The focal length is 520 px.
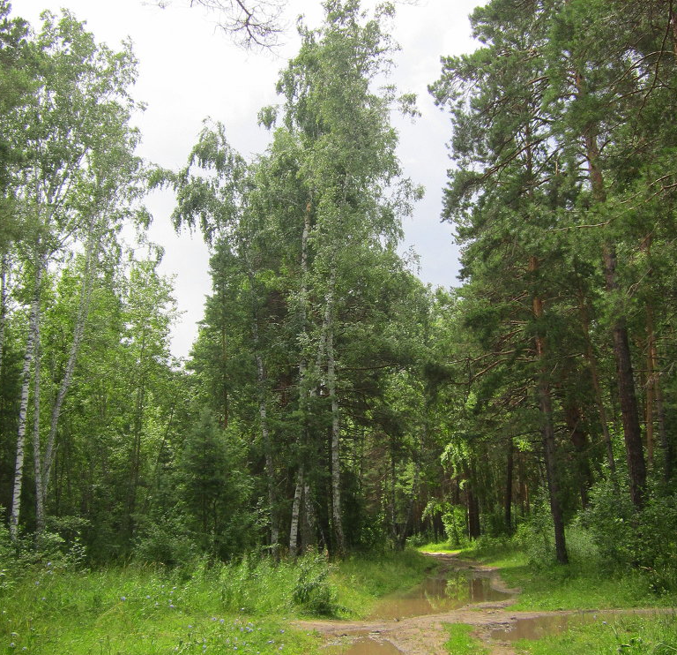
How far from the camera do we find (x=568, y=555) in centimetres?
1590

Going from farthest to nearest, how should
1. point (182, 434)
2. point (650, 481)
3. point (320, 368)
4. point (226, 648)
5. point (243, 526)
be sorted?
point (182, 434)
point (320, 368)
point (243, 526)
point (650, 481)
point (226, 648)

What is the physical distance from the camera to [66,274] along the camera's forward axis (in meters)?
22.3

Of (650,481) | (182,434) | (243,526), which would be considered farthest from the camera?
(182,434)

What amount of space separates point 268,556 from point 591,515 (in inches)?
397

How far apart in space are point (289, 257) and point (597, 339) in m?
11.9

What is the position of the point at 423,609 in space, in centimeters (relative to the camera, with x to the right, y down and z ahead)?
(206, 680, 1262)

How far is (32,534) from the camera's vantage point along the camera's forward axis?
13628 millimetres

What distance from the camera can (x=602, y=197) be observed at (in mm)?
11749

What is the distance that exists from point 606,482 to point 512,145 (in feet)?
33.7

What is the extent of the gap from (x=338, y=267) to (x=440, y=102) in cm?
655

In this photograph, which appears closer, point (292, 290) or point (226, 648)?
point (226, 648)

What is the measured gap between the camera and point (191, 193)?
71.9 ft

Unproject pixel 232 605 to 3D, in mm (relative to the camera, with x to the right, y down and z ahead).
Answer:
(-1955, 5105, 9643)

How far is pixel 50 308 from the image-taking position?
68.1 ft

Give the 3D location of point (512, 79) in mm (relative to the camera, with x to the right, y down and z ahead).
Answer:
(4485, -6393, 13194)

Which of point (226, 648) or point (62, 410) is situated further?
point (62, 410)

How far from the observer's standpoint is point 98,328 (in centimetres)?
2260

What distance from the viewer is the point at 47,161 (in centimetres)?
1698

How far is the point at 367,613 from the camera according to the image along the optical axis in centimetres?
1210

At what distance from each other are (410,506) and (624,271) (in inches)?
763

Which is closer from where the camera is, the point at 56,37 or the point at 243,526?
the point at 243,526

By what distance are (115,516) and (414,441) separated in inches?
519
